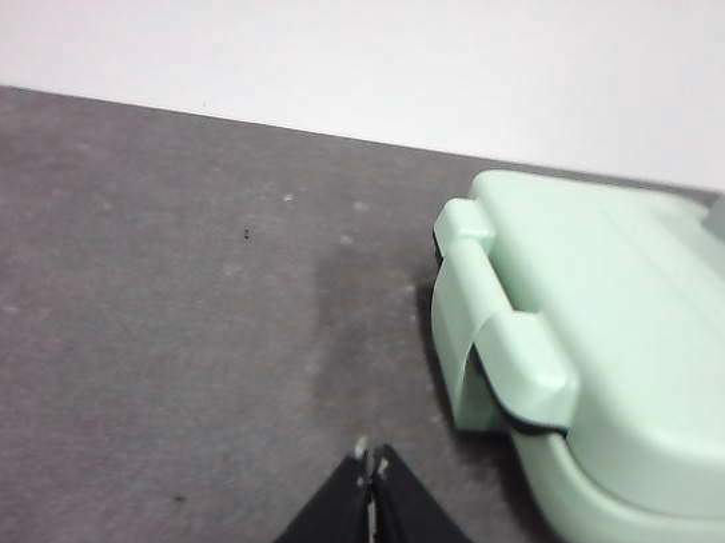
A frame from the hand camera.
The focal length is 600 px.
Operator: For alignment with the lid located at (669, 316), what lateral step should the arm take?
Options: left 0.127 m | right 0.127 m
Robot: right 0.127 m
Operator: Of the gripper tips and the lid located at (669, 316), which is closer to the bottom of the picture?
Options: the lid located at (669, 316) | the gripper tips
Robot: the gripper tips
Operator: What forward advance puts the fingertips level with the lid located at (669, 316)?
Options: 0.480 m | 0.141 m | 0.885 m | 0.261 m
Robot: 0.141 m
